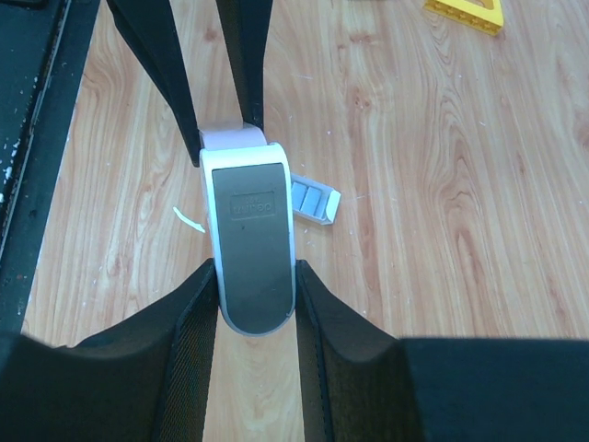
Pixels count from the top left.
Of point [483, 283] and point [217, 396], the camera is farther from point [483, 283].
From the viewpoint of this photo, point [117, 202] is 31.9 centimetres away.
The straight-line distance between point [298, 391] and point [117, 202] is 20.7 centimetres.
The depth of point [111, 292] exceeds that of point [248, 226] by 16.3 centimetres.
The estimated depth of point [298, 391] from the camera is 29.3 centimetres.
